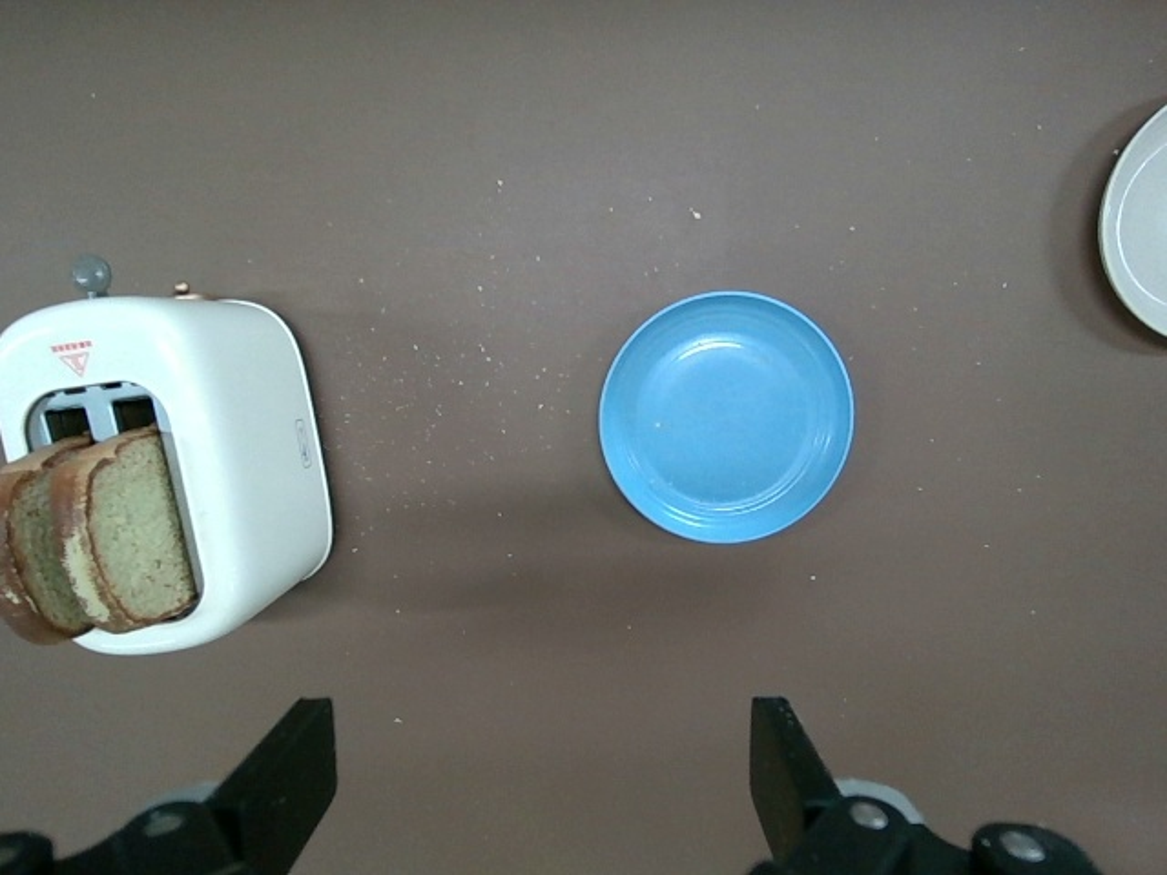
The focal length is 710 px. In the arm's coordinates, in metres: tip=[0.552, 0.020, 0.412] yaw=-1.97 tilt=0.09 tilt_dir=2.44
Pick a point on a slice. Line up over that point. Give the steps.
Slice: pixel (115, 511)
Spot straight below the gripper: (591, 432)
Error right in the image ~ -0.252 m
Error up in the image ~ -0.007 m
Image right, in the arm's axes = (cos(yaw), sin(yaw)) = (cos(-1.97), sin(-1.97)) = (-0.389, -0.921)
Image up, in the arm's axes = (-sin(yaw), cos(yaw)) = (0.921, -0.389)
Move = error right * image right + error up * image up = -0.252 * (-0.389, -0.921) + (-0.007) * (0.921, -0.389) = (0.092, 0.235) m
New position = tip + move = (0.552, 0.020) + (0.092, 0.235) = (0.644, 0.255) m
Length of the move = sqrt(0.092**2 + 0.235**2) = 0.252 m
Lined up already (within 0.02 m)? 0.252 >= 0.02, so no
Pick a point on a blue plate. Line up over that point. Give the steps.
Blue plate: pixel (726, 405)
Spot straight below the gripper: (591, 432)
Error right in the image ~ 0.108 m
Error up in the image ~ 0.021 m
Image right, in the arm's axes = (cos(yaw), sin(yaw)) = (cos(-1.97), sin(-1.97)) = (-0.389, -0.921)
Image up, in the arm's axes = (-sin(yaw), cos(yaw)) = (0.921, -0.389)
Move = error right * image right + error up * image up = 0.108 * (-0.389, -0.921) + 0.021 * (0.921, -0.389) = (-0.023, -0.108) m
New position = tip + move = (0.552, 0.020) + (-0.023, -0.108) = (0.529, -0.088) m
Length of the move = sqrt((-0.023)**2 + (-0.108)**2) = 0.110 m
Lined up already (within 0.02 m)? 0.110 >= 0.02, so no
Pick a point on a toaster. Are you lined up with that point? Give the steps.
Toaster: pixel (188, 363)
Spot straight below the gripper: (591, 432)
Error right in the image ~ -0.235 m
Error up in the image ~ 0.069 m
Image right, in the arm's axes = (cos(yaw), sin(yaw)) = (cos(-1.97), sin(-1.97)) = (-0.389, -0.921)
Image up, in the arm's axes = (-sin(yaw), cos(yaw)) = (0.921, -0.389)
Move = error right * image right + error up * image up = -0.235 * (-0.389, -0.921) + 0.069 * (0.921, -0.389) = (0.155, 0.190) m
New position = tip + move = (0.552, 0.020) + (0.155, 0.190) = (0.707, 0.210) m
Length of the move = sqrt(0.155**2 + 0.190**2) = 0.245 m
Lined up (within 0.02 m)? 0.245 >= 0.02, so no
